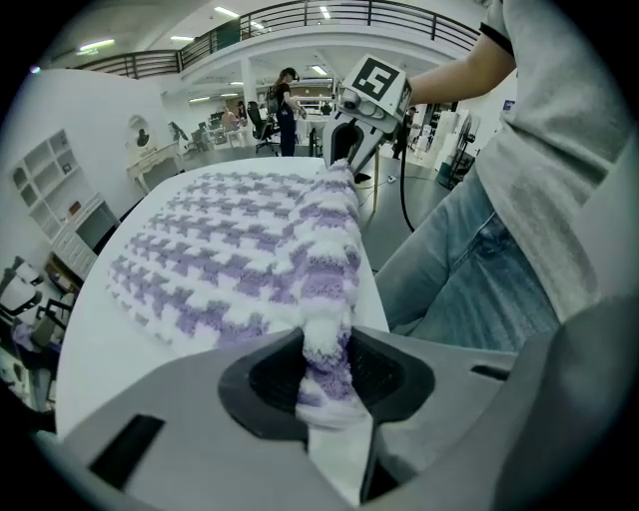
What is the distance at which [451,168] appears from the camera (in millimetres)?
3286

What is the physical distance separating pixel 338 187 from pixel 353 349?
0.493 feet

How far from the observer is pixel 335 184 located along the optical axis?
0.517 feet

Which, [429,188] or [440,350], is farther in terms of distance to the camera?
[429,188]

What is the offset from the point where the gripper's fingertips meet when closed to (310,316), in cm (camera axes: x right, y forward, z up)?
(-1.6, -1.6, 1.4)

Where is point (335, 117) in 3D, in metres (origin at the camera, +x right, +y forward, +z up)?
(0.023, 0.203, 0.233)

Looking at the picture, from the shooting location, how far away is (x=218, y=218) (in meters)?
0.230

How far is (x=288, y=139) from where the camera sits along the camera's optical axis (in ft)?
7.654

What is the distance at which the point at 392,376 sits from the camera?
0.053 meters

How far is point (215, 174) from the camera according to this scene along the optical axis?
13.79 inches

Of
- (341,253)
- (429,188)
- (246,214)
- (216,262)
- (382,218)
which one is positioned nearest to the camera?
(341,253)

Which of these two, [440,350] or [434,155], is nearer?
[440,350]

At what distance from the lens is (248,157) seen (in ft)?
11.283

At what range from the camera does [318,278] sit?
10.5cm

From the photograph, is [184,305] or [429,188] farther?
[429,188]

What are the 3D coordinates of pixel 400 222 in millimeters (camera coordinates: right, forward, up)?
(1064, 1901, 453)

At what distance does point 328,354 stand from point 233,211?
0.267 meters

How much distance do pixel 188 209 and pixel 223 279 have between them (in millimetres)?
233

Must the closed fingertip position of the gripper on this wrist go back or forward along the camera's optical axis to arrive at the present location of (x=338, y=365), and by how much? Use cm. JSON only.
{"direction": "back", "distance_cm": 3.2}

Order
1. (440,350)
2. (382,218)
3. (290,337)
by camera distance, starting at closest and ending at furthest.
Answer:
1. (440,350)
2. (290,337)
3. (382,218)

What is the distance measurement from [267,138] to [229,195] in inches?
185.97

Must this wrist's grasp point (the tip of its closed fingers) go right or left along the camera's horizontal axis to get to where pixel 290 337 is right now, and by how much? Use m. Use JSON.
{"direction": "left", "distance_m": 0.026}

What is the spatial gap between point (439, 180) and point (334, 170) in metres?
5.012

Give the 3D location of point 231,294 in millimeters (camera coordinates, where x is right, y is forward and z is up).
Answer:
(-93, 139, -40)

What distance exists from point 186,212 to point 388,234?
6.051ft

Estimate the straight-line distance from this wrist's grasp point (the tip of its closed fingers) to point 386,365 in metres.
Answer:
0.057

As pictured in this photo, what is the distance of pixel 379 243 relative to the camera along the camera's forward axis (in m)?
1.627
